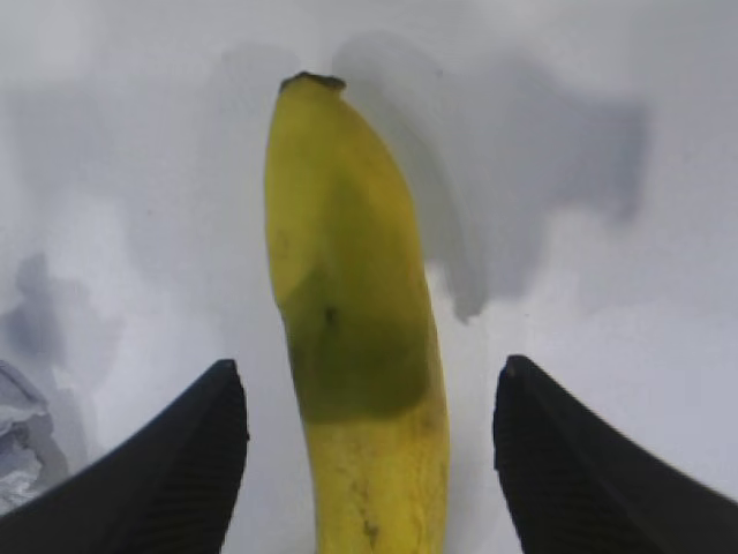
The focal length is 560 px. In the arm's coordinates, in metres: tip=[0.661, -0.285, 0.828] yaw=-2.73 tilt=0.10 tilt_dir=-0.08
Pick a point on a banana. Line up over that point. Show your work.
Banana: at (347, 274)
Where the gripper would land: (365, 373)
Offset right in the picture ≈ -0.003 m
Offset up in the picture ≈ 0.023 m
Picture right, in the arm's axes = (cos(yaw), sin(yaw)) = (cos(-2.73), sin(-2.73)) = (-0.916, -0.400)
Picture up, in the arm's axes = (-sin(yaw), cos(yaw)) = (0.400, -0.916)
Move = offset right × picture right + offset up × picture up = -0.003 × (-0.916, -0.400) + 0.023 × (0.400, -0.916) = (0.012, -0.020) m
Goal = tip + move = (0.661, -0.285) + (0.012, -0.020) = (0.673, -0.305) m
Distance to move = √(0.012² + (-0.020)²) = 0.023 m
Lined up already (within 0.02 m)? 0.023 ≥ 0.02, so no
